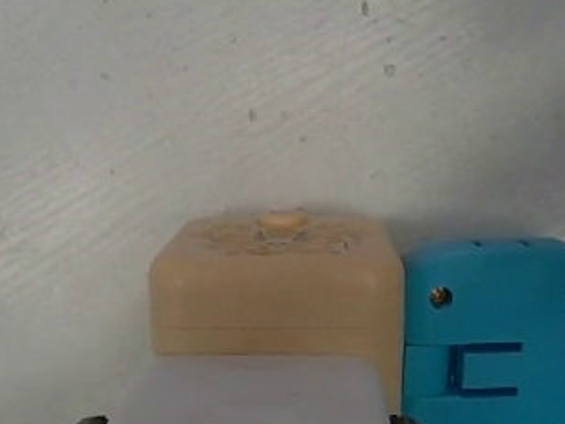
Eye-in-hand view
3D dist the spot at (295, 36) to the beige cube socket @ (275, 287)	91 millimeters
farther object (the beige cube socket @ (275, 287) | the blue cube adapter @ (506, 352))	the blue cube adapter
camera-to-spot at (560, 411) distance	186 millimeters
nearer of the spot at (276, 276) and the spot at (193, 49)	the spot at (276, 276)
